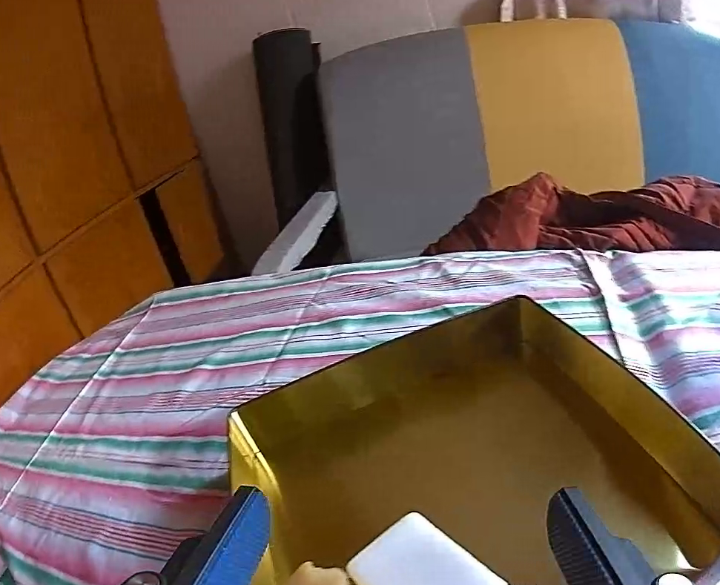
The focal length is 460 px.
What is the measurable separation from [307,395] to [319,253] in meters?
0.86

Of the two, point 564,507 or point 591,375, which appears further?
point 591,375

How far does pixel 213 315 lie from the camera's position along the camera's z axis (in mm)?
644

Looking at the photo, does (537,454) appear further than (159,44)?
No

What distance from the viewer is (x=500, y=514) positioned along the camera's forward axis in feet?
0.86

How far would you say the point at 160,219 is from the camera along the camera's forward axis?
1.17 meters

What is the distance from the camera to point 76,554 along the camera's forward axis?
30.8 cm

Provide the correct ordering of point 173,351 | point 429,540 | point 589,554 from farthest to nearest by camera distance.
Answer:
1. point 173,351
2. point 429,540
3. point 589,554

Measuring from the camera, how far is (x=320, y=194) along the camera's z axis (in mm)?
1135

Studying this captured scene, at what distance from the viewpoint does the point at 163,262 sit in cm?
119.0

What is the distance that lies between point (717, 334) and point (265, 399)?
1.401 feet

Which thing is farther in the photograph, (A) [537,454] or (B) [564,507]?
(A) [537,454]

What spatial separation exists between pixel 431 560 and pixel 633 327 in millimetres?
317

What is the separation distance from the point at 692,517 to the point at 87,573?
1.552 ft

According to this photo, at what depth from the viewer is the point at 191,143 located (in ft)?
4.49

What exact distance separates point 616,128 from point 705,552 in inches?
38.65

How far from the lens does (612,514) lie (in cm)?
23.3

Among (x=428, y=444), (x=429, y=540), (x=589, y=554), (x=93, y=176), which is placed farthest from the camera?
(x=93, y=176)

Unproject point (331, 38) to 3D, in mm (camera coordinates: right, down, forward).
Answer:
(-100, -760, 1209)

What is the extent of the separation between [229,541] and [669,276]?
1.773 feet

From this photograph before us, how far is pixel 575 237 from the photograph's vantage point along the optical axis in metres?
0.62

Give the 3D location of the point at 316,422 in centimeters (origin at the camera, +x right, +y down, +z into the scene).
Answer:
(-3.9, 11.1, 38.2)

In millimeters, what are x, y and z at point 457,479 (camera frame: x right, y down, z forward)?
(68, 131, 297)
